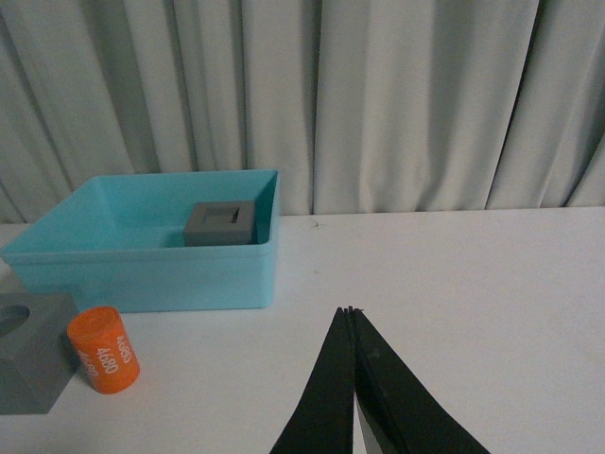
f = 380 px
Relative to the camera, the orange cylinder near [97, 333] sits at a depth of 14in.
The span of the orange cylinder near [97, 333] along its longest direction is 4in.
